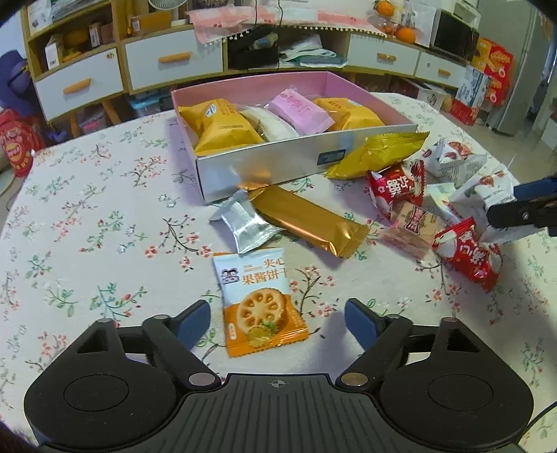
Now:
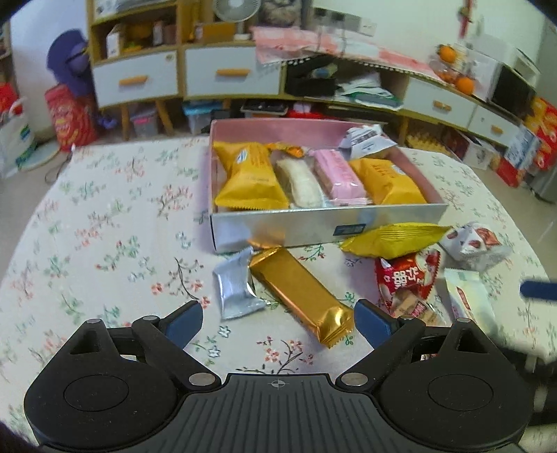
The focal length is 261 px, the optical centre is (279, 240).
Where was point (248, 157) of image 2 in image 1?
[217, 109]
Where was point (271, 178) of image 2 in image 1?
[244, 124]
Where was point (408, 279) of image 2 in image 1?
[401, 187]
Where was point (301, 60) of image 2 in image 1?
[241, 34]
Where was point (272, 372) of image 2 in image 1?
[296, 304]
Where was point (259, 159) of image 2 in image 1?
[229, 109]
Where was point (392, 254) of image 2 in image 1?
[382, 163]
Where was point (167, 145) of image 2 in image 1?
[129, 126]
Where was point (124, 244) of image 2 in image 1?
[105, 221]
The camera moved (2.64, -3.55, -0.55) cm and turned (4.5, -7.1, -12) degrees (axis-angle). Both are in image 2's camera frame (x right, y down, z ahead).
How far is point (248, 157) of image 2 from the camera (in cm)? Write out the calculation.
Same point in image 1: (217, 109)
Lens distortion: too large to triangulate
Depth: about 25.1 cm
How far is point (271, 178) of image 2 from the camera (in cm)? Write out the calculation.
Same point in image 1: (244, 124)
Lens distortion: too large to triangulate
Depth: about 24.5 cm
